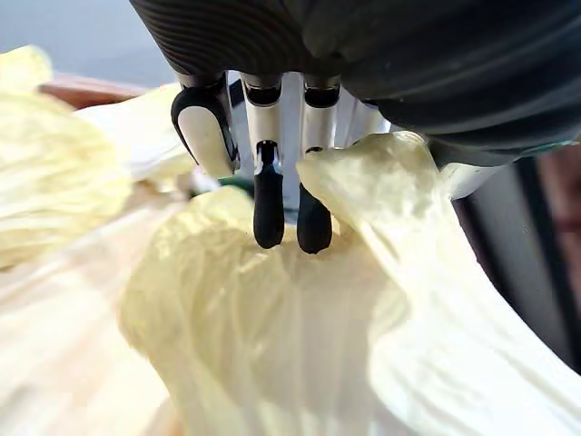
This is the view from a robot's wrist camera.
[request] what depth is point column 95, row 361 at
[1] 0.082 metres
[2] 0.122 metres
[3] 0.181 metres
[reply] 3
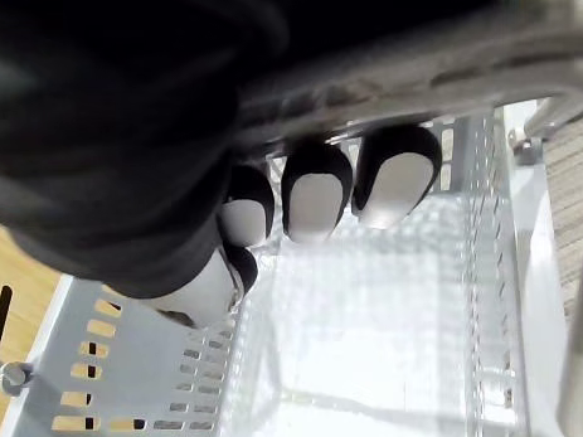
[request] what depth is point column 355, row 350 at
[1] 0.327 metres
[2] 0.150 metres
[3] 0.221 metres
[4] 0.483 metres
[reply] 1
